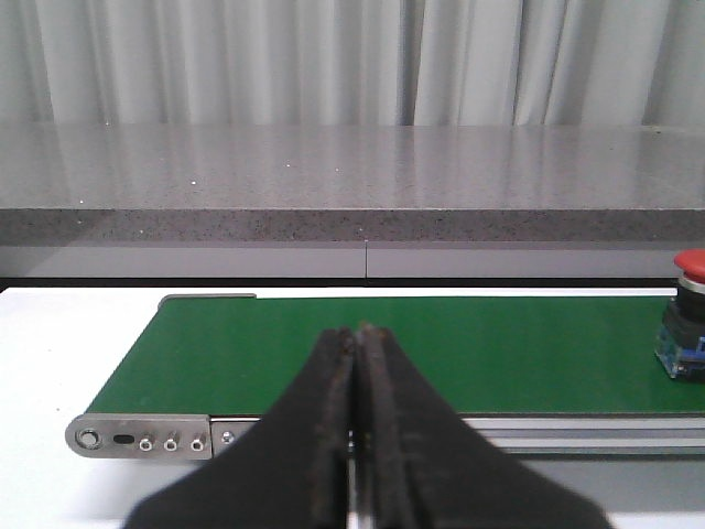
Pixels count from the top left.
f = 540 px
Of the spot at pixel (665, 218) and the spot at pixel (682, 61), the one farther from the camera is the spot at pixel (682, 61).
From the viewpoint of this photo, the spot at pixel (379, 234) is 60 cm away.
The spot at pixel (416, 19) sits 111 cm from the camera.
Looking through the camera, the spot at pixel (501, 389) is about 33 cm away.
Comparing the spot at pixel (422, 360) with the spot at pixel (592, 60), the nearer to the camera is the spot at pixel (422, 360).
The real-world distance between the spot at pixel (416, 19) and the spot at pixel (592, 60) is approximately 38 cm.
